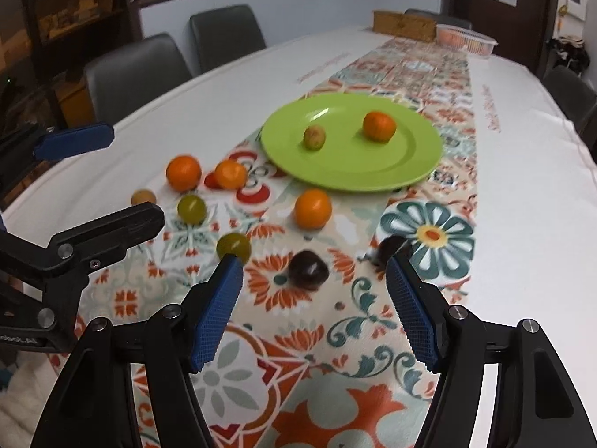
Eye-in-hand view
Operator: To grasp the dark fruit at (309, 271), what opening width is needed (centimetres)?
Robot: To grasp the dark fruit at (309, 271), the gripper must open about 2.7cm.
Operator: To grasp the large orange at (314, 208), what opening width is needed (centimetres)?
Robot: To grasp the large orange at (314, 208), the gripper must open about 3.1cm.
Operator: Which is further into the scene, the large orange at (314, 208) or the green plate at (351, 162)?
Robot: Between the large orange at (314, 208) and the green plate at (351, 162), the greater distance from the camera belongs to the green plate.
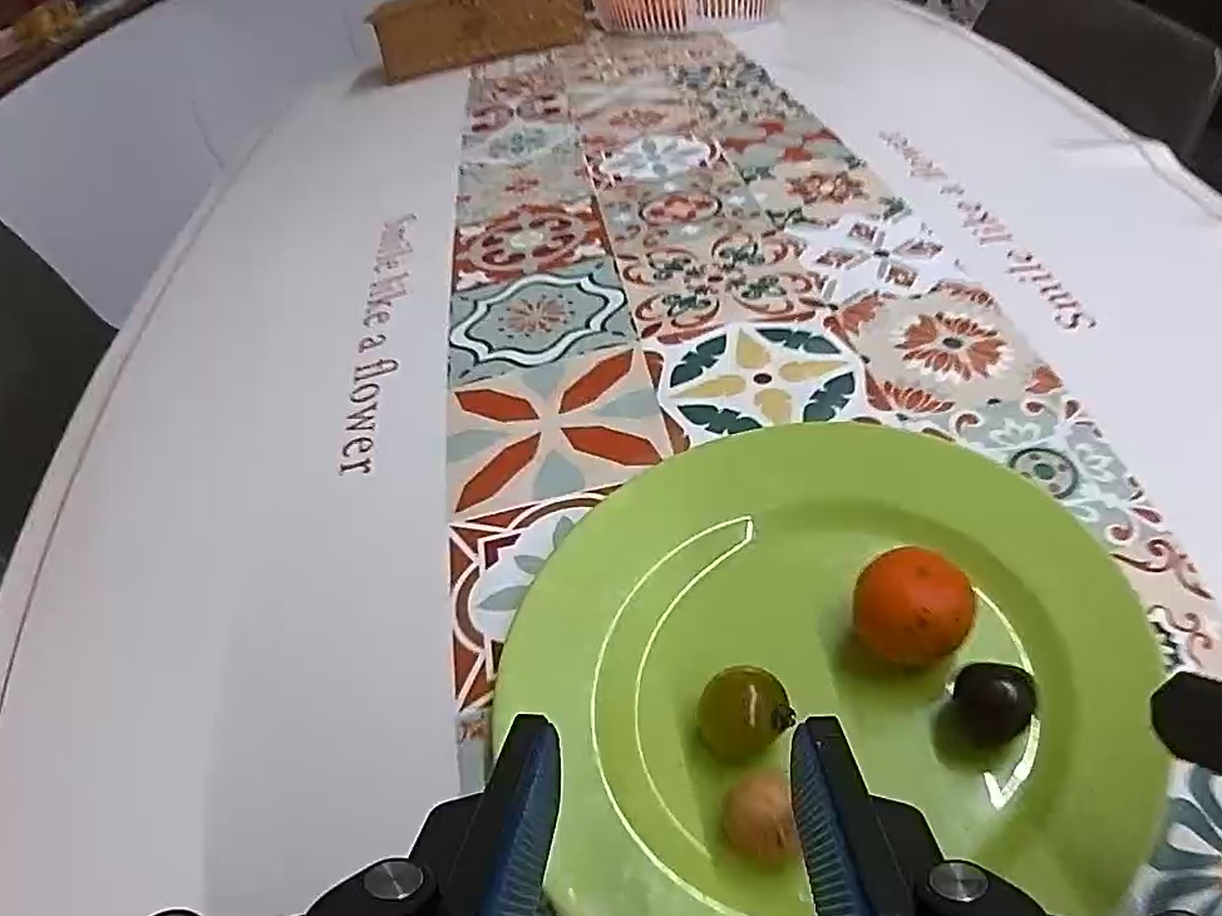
Operator: To grasp the yellow-green fruit at (743, 705), what opening width is needed (centimetres)?
Robot: To grasp the yellow-green fruit at (743, 705), the gripper must open about 2.8cm.
Operator: Which is further into the scene, the yellow-green fruit at (743, 705) or the green plate at (729, 552)?
Robot: Between the yellow-green fruit at (743, 705) and the green plate at (729, 552), the greater distance from the camera belongs to the green plate.
